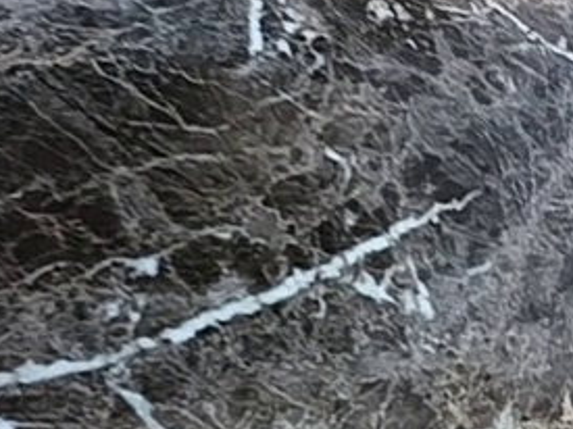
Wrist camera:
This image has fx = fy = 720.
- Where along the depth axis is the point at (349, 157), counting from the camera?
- Approximately 29 centimeters.
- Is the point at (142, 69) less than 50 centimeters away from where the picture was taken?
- yes
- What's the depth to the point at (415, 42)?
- Maybe 33 centimeters.
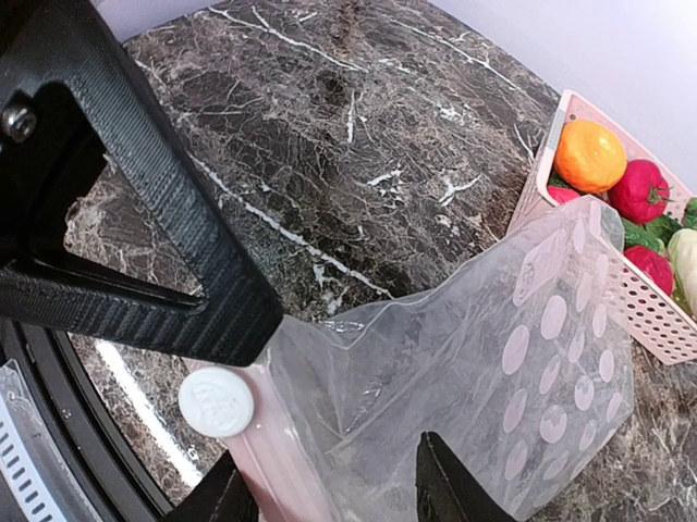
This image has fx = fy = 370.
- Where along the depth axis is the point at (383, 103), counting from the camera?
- Approximately 40 centimeters.
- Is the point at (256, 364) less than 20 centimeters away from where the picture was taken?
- yes
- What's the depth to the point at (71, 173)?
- Maybe 7 centimeters.
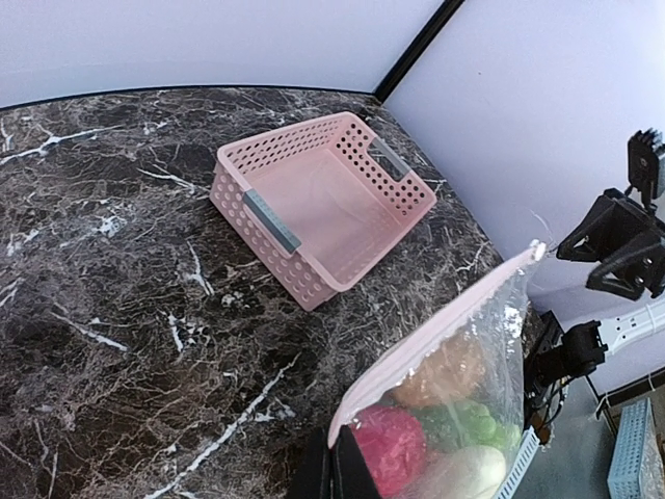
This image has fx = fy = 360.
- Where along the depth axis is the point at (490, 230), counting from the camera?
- Approximately 81 centimeters.
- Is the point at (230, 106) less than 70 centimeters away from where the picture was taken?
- yes
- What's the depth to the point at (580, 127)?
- Maybe 59 centimeters.
